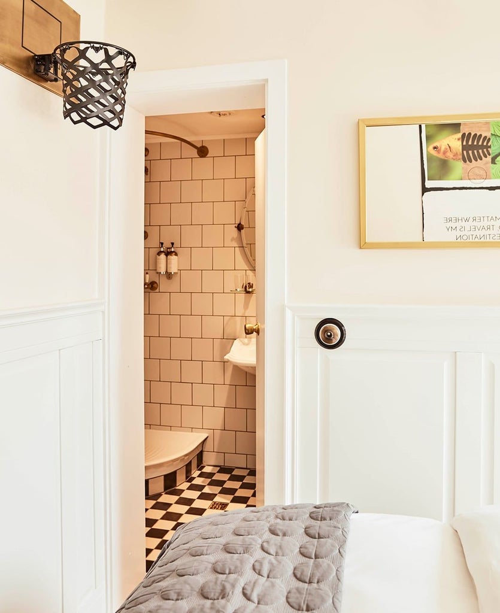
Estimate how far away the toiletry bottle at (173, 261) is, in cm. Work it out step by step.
Opposite edges: (172, 242), (172, 275)
True size ≈ 23.9 cm
Apparent size = 275 - 242 = 33 px
Focal length ≈ 510 px
Depth = focal length · true size / apparent size = 510 · 23.9 / 33 = 369.4 cm
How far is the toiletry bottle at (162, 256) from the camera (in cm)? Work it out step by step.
Opposite edges: (161, 242), (161, 274)
True size ≈ 23.5 cm
Apparent size = 274 - 242 = 32 px
Depth = focal length · true size / apparent size = 510 · 23.5 / 32 = 374.5 cm
